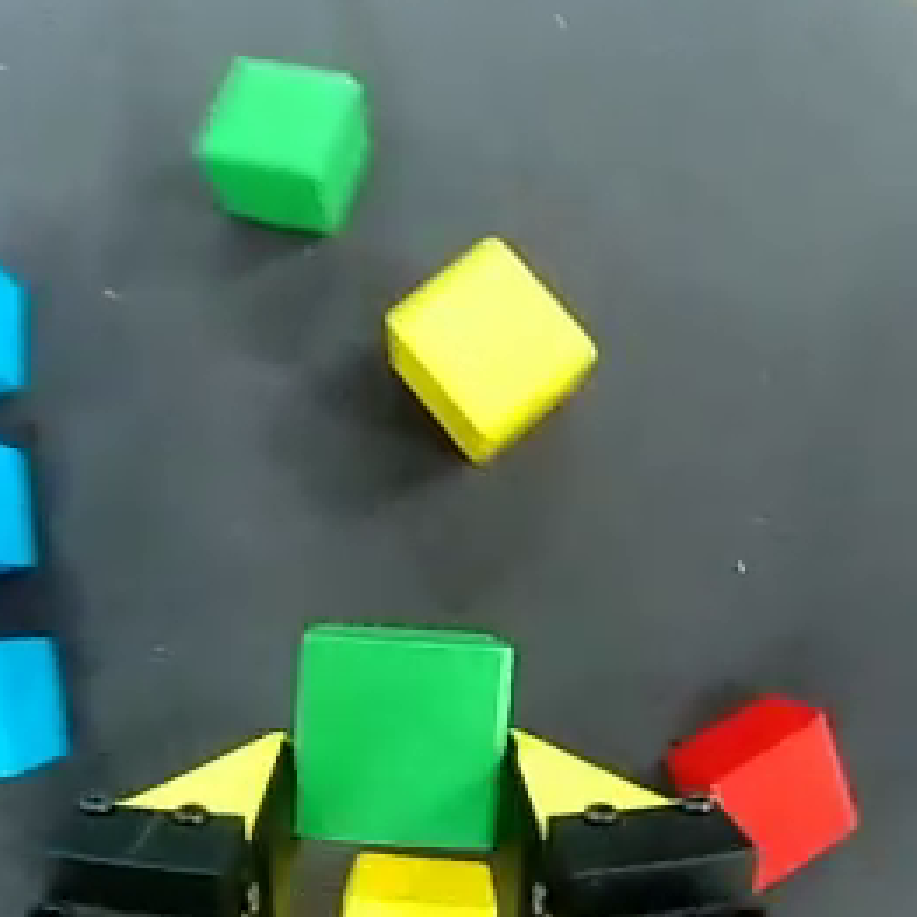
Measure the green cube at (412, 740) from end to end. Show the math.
True size: about 3.2 cm
Edge pixels: (291, 733), (508, 746)
Size in the image = sqrt((508 - 291)^2 + (746 - 733)^2) = 217 px
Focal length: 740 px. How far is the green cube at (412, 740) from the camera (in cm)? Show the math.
Distance = focal length * true size / size in the image = 740 * 3.2 / 217 = 10.9 cm
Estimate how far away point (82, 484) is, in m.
0.173
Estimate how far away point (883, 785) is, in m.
0.151
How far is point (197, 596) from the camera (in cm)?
16.7
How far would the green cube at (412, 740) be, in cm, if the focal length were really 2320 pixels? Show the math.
Distance = focal length * true size / size in the image = 2320 * 3.2 / 217 = 34.2 cm
